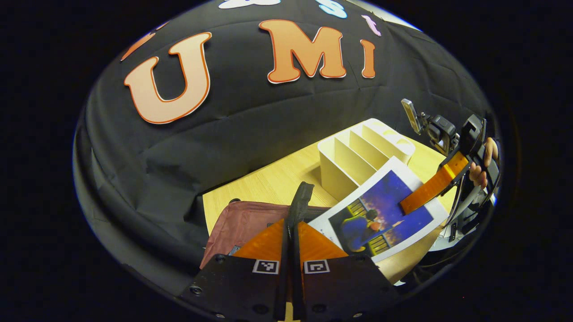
From the camera's viewpoint, the closer of the surface at 273,134 and the surface at 309,142 is the surface at 273,134.
The photo places the surface at 171,219 at a depth of 375 millimetres.
Straight-line distance, the surface at 336,138 to the surface at 273,134: 240 millimetres.
The depth of the surface at 334,66 is 416 millimetres.
The distance of the surface at 334,66 from the surface at 171,219 is about 926 millimetres.
